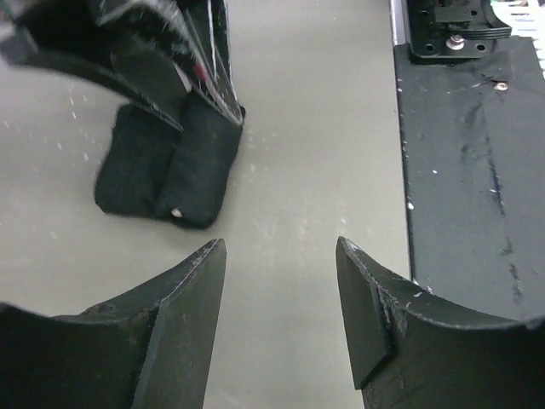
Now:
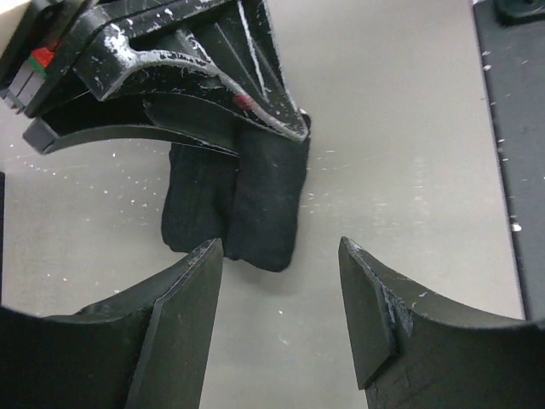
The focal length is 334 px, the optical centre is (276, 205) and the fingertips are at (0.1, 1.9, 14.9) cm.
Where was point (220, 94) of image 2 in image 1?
[185, 59]
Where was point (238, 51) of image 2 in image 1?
[200, 36]
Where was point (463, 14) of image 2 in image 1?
[387, 50]
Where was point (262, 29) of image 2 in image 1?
[220, 28]
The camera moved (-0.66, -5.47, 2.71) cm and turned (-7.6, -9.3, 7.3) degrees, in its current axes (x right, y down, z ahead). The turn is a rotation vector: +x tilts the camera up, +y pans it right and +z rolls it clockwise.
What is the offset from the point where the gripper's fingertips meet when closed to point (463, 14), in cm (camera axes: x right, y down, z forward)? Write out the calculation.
Match in image 1: (387, 50)
Lens distortion: small
Corrected for the turn = (387, 50) rotated by (7.6, 9.3, -7.3) degrees = (436, -40)
Shift in y = -40 - 14 = -54 px
Pixels from centre = -40 - 205 = -245 px
Depth = (focal length · move down - pixels from centre · move ahead) / shift = (334 · (-5.47) - (-245) · 2.71) / (-54) = (-1826.98 - (-663.95)) / (-54) = -1163.03 / (-54) = 21.5 cm
Right of the camera ≈ 12.2 cm
Down from the camera ≈ -12.5 cm
Offset = (right, down, depth) - fingertips = (12.2, -12.5, 21.5) - (0.1, 1.9, 14.9) = (12.1, -14.4, 6.6) cm
Between the fingers? no
